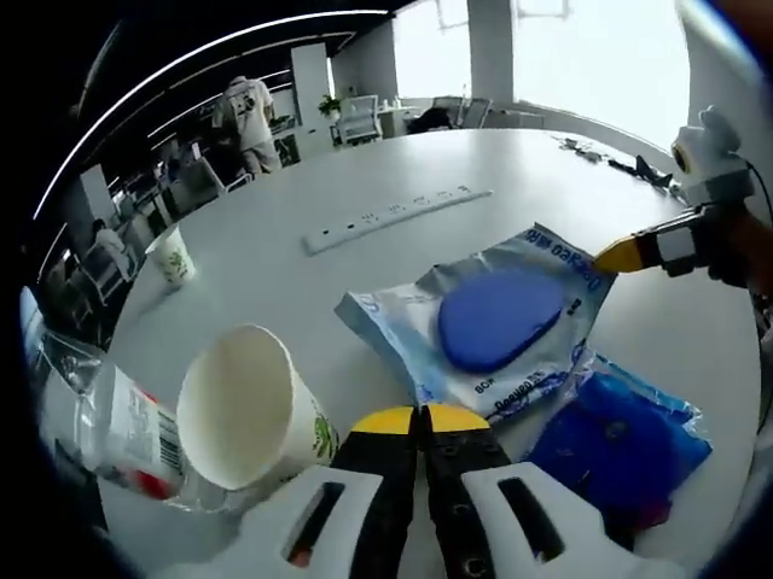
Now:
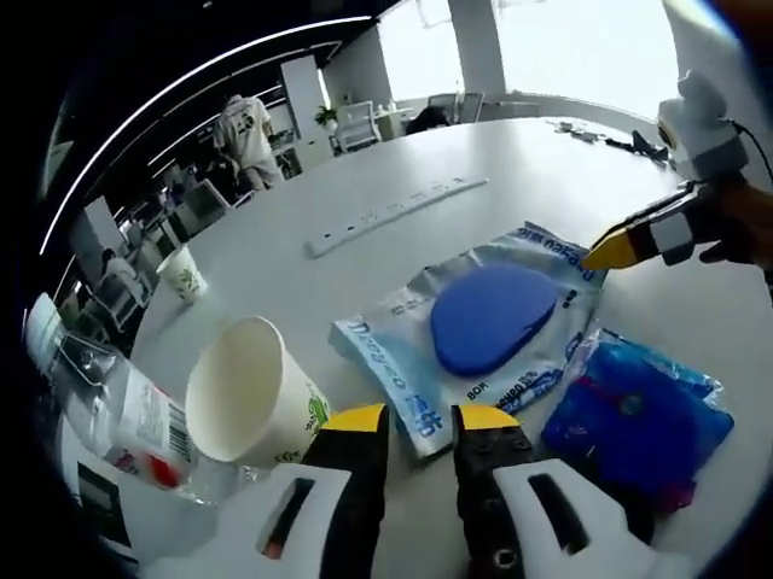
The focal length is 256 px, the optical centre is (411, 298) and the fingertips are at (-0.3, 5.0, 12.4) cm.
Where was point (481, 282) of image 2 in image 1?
[489, 285]
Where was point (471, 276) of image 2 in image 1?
[479, 279]
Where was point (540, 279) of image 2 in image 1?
[548, 284]
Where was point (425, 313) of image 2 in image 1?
[433, 310]
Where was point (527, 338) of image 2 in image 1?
[536, 337]
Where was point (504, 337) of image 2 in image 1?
[513, 335]
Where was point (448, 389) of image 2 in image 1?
[455, 381]
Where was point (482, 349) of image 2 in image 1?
[490, 346]
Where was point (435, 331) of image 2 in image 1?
[443, 327]
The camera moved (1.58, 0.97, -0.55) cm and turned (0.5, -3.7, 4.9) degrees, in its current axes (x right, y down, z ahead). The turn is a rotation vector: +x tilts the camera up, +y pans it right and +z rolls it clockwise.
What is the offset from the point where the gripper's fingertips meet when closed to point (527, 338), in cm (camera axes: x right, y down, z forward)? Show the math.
Same point in image 1: (536, 337)
Lens distortion: too large to triangulate
Depth ≈ 16.0 cm
Right of the camera ≈ 7.8 cm
Down from the camera ≈ 2.7 cm
From the fingertips = (right, down, depth) - fingertips = (7.8, 2.7, 16.0) - (-0.3, 5.0, 12.4) = (8.1, -2.3, 3.6) cm
Is that point where the fingertips would close? no
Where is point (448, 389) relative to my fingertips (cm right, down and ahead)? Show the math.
Same point in image 1: (455, 381)
Lens distortion: small
Corrected for the turn = (455, 381) rotated by (-0.5, 3.7, -4.9) degrees = (480, 380)
Shift in x = 480 - 448 = 32 px
Pixels from centre = 480 - 411 = 69 px
Depth = (focal length · move right - pixels from centre · move ahead) / shift = (256 · 1.58 - 69 · (-0.55)) / 32 = (404.48 - (-37.95)) / 32 = 442.43 / 32 = 13.8 cm
Right of the camera ≈ 2.1 cm
Down from the camera ≈ 5.2 cm
From the fingertips = (right, down, depth) - fingertips = (2.1, 5.2, 13.8) - (-0.3, 5.0, 12.4) = (2.4, 0.2, 1.4) cm
Is that point where the fingertips would close? maybe
